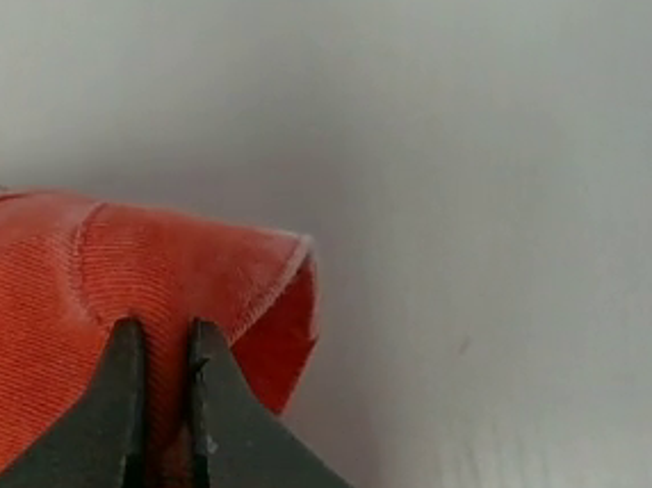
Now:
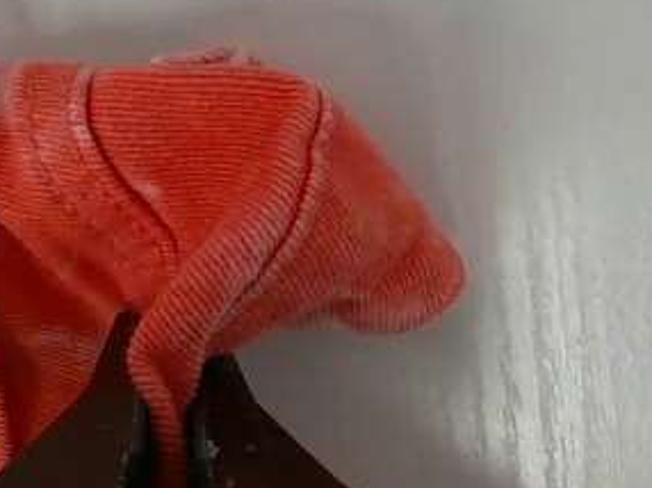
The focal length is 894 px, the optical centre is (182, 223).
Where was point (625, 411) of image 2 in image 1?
[579, 172]
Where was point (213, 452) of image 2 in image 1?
on the gripper
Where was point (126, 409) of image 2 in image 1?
on the gripper
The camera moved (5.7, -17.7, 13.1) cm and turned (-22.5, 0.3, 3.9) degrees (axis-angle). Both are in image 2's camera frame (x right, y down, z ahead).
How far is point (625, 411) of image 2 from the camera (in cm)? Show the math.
Match in image 1: (579, 172)
Lens distortion: small
With the camera's turn undone = (579, 172) rotated by (22.5, -0.3, -3.9) degrees = (601, -239)
Shift in y = -239 - 411 = -650 px
Pixels from centre = -239 - 223 = -462 px
Depth = (focal length * move down - pixels from centre * move ahead) / shift = (894 * (-17.7) - (-462) * 13.1) / (-650) = (-15823.8 - (-6052.2)) / (-650) = -9771.6 / (-650) = 15.0 cm
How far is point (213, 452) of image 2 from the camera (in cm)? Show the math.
Match in image 1: it moves with the camera, so can't triangulate
Estimated depth ≈ 9.2 cm
